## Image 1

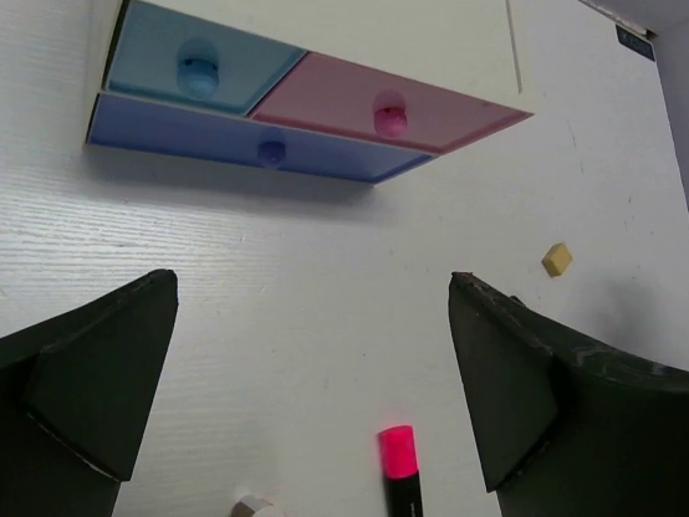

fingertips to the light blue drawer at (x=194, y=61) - 128 mm
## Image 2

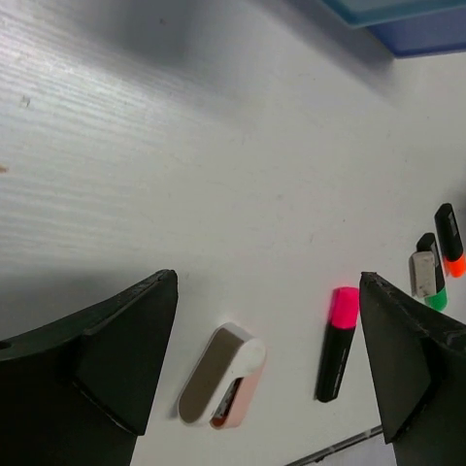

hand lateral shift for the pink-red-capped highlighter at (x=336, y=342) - 54 mm to the right
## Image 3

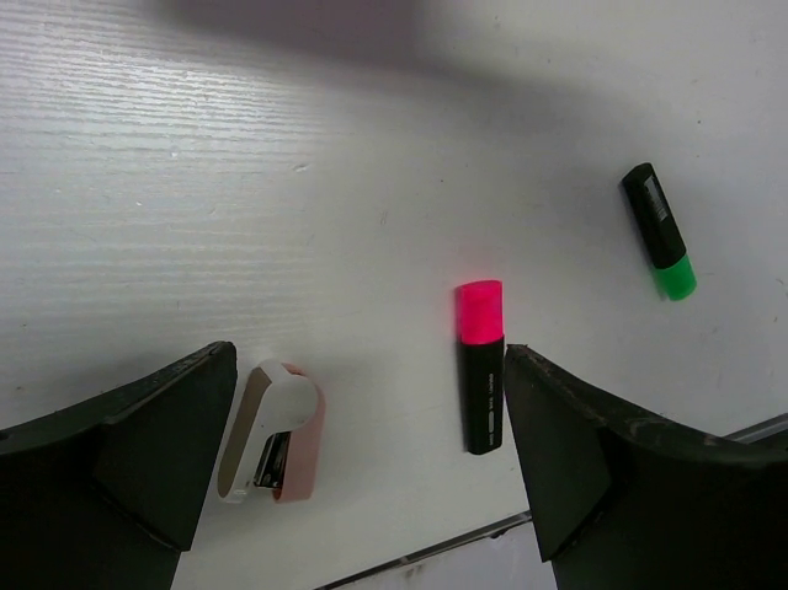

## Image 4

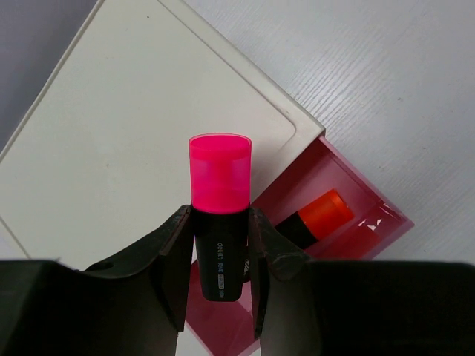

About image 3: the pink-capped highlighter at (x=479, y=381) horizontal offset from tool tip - 60 mm to the right
